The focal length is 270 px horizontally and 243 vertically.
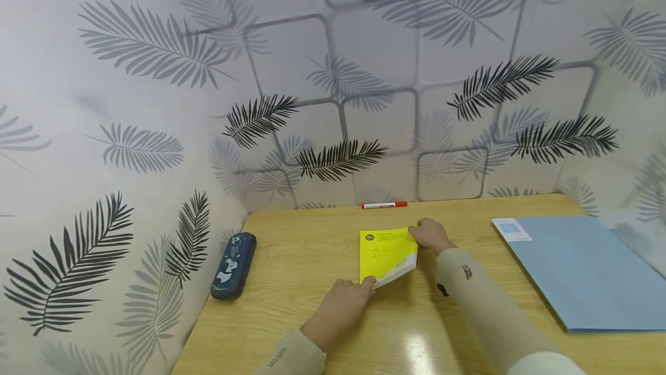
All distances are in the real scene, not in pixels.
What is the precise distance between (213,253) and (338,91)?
0.571m

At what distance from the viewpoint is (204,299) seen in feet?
2.172

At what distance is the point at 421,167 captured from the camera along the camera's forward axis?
794mm

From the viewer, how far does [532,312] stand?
52.0 cm

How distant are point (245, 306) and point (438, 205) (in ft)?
2.032

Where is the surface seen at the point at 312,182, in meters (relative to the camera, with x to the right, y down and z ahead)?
(-0.063, -0.020, 0.855)

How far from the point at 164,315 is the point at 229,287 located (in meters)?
0.146

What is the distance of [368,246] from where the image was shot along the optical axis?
720 mm

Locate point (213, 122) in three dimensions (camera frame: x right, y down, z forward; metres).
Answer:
(-0.318, -0.195, 0.724)

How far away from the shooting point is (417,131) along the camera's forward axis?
728 mm

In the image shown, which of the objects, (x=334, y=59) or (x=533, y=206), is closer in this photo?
(x=334, y=59)

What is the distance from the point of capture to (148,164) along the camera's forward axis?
0.550 m

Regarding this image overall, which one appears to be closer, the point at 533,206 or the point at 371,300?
the point at 371,300

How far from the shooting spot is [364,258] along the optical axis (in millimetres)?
691

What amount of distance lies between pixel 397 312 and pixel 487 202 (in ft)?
1.523

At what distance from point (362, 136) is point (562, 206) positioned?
59.6 centimetres

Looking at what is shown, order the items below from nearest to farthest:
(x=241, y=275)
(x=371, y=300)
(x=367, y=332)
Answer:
(x=367, y=332) < (x=371, y=300) < (x=241, y=275)

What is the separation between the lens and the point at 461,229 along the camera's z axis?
72.8 cm

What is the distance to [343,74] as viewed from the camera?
0.644 metres

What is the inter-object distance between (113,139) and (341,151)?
0.515m

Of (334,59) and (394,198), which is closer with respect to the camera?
(334,59)

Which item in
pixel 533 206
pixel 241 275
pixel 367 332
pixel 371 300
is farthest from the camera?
pixel 533 206

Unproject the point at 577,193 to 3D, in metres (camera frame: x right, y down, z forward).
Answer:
(0.672, 0.016, 0.736)
